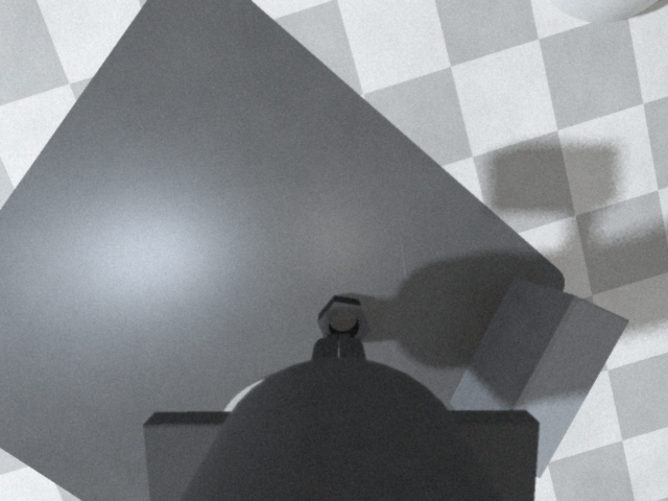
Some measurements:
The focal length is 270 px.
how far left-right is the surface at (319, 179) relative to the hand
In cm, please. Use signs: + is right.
-1.1
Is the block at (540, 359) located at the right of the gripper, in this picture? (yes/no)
Yes
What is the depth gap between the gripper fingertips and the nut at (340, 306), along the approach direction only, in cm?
1.1
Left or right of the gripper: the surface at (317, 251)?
left
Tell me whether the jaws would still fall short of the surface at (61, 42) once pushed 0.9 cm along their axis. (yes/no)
Yes
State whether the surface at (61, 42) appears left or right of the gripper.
left
